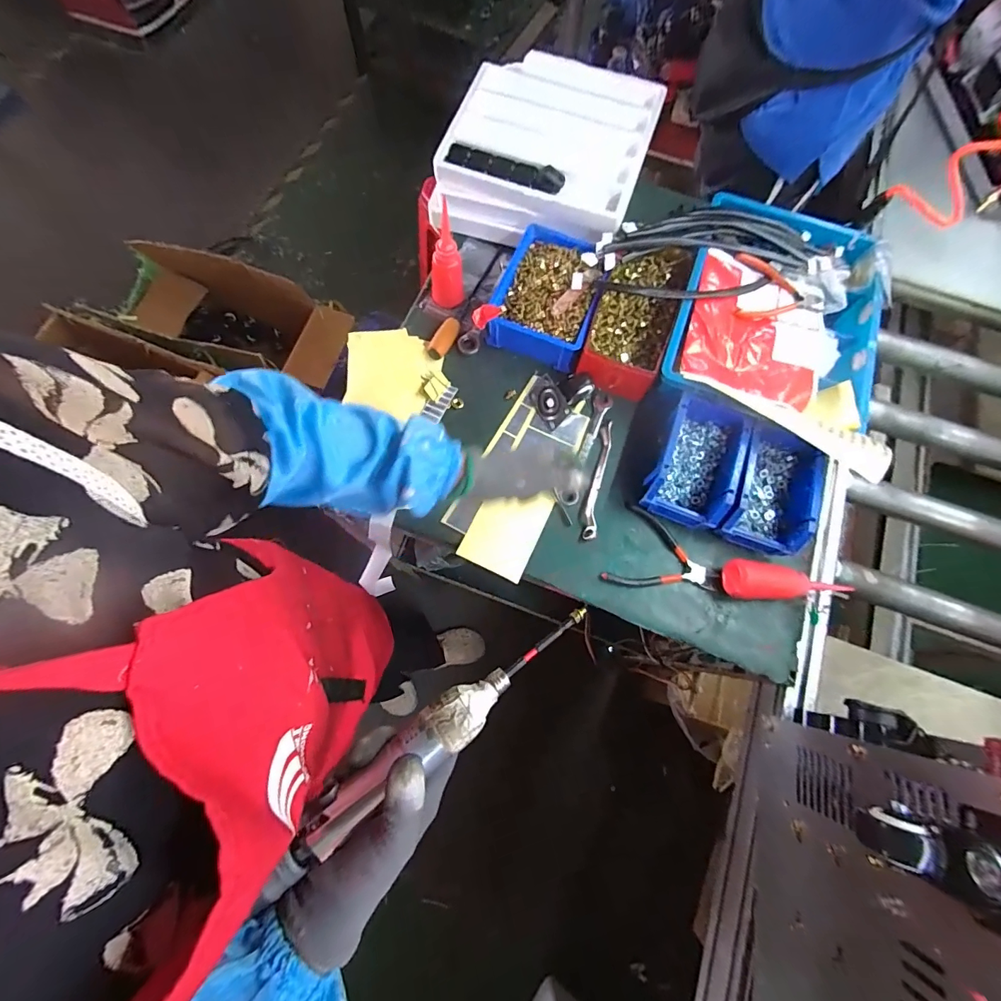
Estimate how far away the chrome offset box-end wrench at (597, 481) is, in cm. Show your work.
Edge pixels: (606, 421), (586, 542)
Real span across the line of sight ≈ 17.3 cm
Apparent span = √((606 - 586)² + (542 - 421)²) = 123 px
Focal length ≈ 440 px
Depth = focal length · real span / apparent span = 440 · 17.3 / 123 = 61.9 cm
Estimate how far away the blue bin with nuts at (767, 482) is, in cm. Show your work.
Edge pixels: (796, 438), (756, 551)
Real span across the line of sight ≈ 16.2 cm
Apparent span = √((796 - 756)² + (551 - 438)²) = 120 px
Depth = focal length · real span / apparent span = 440 · 16.2 / 120 = 59.4 cm
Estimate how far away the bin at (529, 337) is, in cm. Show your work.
Edge pixels: (566, 234), (522, 356)
Real span across the line of sight ≈ 20.0 cm
Apparent span = √((566 - 522)² + (356 - 234)²) = 130 px
Depth = focal length · real span / apparent span = 440 · 20.0 / 130 = 67.7 cm
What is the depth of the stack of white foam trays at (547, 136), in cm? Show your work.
Edge pixels: (445, 132), (636, 184)
Real span across the line of sight ≈ 33.2 cm
Apparent span = √((636 - 445)² + (184 - 132)²) = 198 px
Depth = focal length · real span / apparent span = 440 · 33.2 / 198 = 73.8 cm
